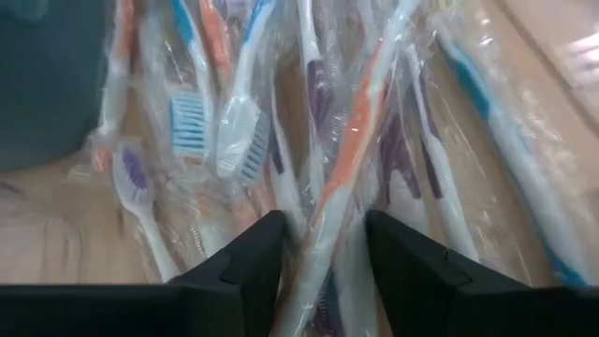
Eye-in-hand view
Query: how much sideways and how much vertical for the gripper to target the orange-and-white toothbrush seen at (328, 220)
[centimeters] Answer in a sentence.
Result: The move is 0.1 centimetres left and 0.4 centimetres up.
